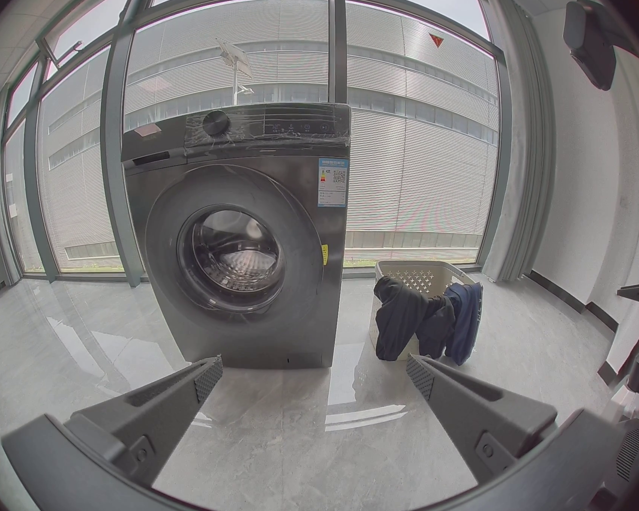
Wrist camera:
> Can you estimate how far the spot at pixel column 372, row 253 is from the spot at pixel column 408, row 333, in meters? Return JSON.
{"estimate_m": 0.893}
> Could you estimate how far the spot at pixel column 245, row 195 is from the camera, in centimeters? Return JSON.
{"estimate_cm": 40.9}
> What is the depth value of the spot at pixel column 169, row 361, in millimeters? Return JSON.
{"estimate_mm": 622}
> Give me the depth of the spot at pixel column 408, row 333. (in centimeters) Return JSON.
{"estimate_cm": 58.2}
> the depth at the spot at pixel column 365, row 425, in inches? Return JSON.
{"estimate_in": 18.9}
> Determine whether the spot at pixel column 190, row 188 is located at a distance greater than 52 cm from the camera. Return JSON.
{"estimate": false}
